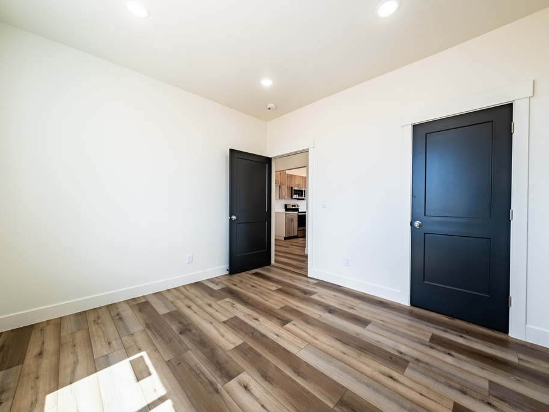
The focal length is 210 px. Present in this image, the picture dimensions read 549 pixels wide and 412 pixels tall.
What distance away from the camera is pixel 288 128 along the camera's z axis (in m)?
3.83

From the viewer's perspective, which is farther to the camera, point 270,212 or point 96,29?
point 270,212

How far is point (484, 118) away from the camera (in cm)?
199

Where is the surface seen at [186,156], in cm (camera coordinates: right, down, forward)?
(-128, -73, 316)

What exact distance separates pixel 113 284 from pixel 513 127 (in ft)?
14.4

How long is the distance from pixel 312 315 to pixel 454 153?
7.30ft

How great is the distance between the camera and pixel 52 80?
2223 millimetres

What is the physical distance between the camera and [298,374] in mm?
1454

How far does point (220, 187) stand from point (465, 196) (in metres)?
3.17

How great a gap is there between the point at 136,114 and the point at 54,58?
792 mm

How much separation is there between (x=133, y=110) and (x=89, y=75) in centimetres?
48

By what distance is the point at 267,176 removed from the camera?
4071mm

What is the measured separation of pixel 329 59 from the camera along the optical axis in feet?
7.85

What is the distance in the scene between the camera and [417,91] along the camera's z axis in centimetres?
239

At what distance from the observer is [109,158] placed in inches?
99.8

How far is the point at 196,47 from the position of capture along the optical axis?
2.26 meters

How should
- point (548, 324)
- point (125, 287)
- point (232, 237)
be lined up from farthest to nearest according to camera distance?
point (232, 237) → point (125, 287) → point (548, 324)

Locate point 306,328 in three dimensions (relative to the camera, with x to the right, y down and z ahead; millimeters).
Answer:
(304, 1149, 1993)

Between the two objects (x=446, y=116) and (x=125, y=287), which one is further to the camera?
(x=125, y=287)

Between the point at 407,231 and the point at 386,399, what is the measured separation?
66.7 inches

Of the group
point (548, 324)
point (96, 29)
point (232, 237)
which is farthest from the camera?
point (232, 237)

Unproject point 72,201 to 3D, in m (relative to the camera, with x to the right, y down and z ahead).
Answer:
(-2.13, -0.05, 2.31)

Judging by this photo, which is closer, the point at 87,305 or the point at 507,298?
the point at 507,298
